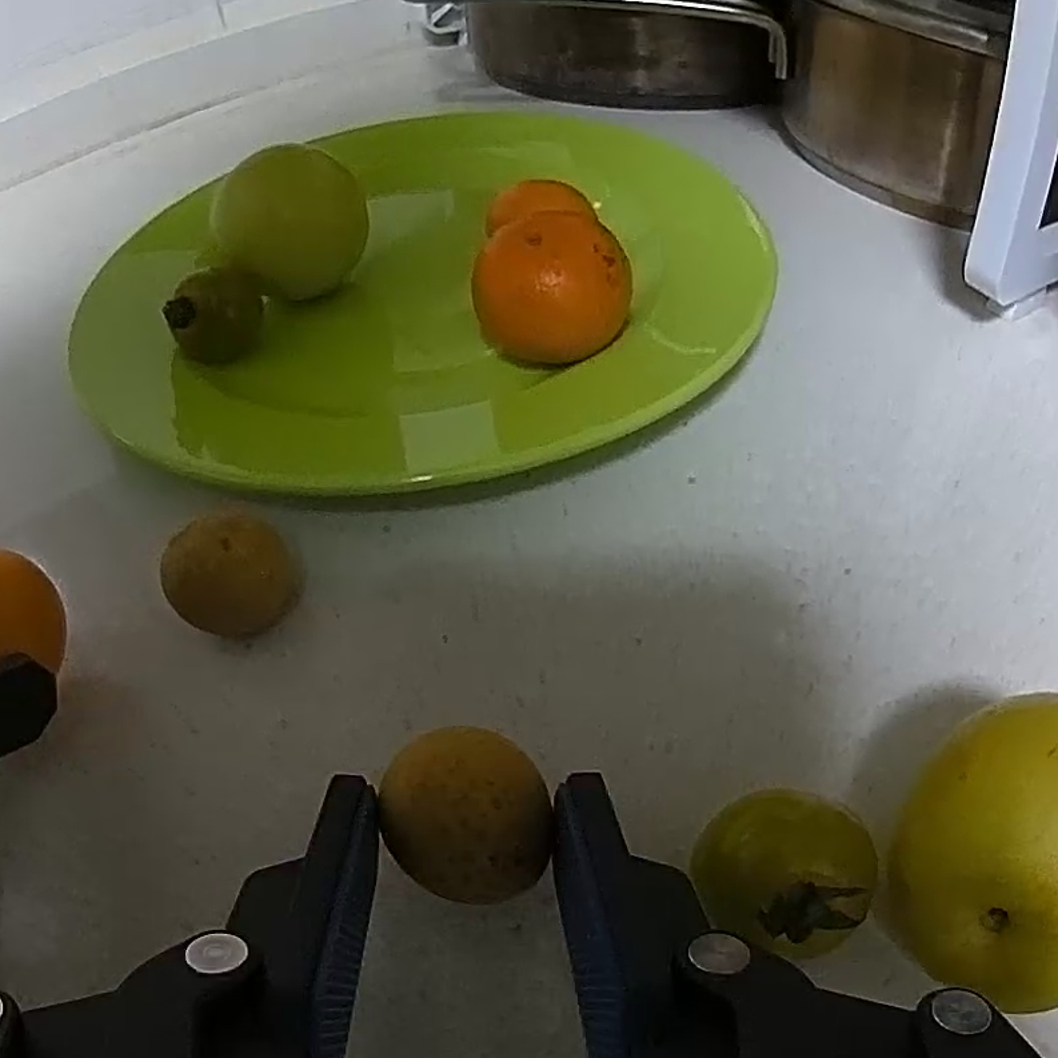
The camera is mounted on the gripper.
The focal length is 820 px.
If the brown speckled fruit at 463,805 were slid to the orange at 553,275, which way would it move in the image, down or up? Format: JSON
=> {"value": "up"}
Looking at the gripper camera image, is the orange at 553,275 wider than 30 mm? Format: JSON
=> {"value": true}
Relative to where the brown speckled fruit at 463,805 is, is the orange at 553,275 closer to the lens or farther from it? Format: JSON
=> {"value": "farther"}
